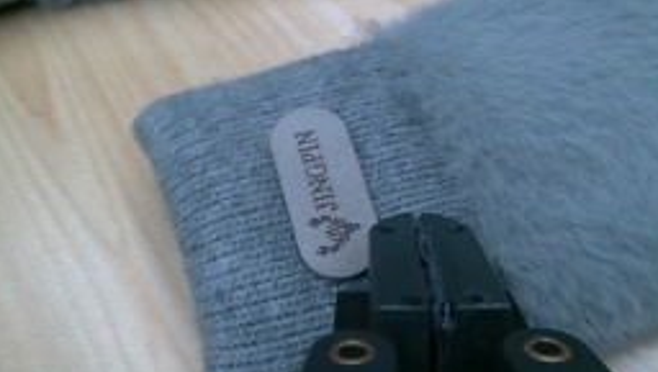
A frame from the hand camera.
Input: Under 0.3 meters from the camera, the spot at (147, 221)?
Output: Yes.
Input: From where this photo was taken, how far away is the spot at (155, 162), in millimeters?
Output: 131 millimeters.
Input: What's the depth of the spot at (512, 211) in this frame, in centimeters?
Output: 11.3 centimeters.
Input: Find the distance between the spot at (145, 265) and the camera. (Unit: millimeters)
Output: 142 millimeters.
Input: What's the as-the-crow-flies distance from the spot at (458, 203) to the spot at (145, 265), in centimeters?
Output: 7.9 centimeters.
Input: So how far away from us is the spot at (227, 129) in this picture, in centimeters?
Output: 13.3 centimeters.
